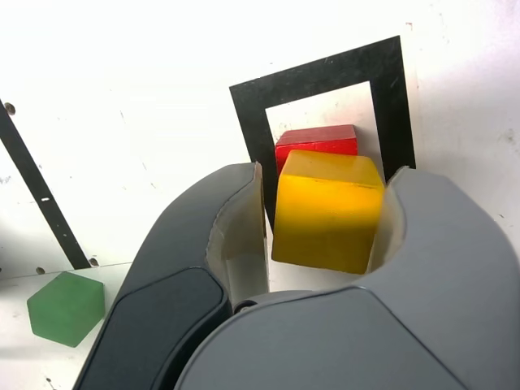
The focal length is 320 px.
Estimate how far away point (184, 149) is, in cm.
21.6
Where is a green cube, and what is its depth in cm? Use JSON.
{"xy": [67, 307], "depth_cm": 25.2}
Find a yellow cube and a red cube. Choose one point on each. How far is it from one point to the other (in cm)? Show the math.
Yellow cube: at (329, 211), depth ≈ 12.0 cm
Red cube: at (316, 140), depth ≈ 15.9 cm
Difference across the image ≈ 3.4 cm
Depth difference = 15.9 - 12.0 = 3.9 cm
Distance = √(difference across the image² + depth difference²) = √(3.4² + 3.9²) = 5.2 cm
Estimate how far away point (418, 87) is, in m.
0.172
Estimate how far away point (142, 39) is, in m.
0.194
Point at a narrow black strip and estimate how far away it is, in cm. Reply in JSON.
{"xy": [41, 196], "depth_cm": 25.9}
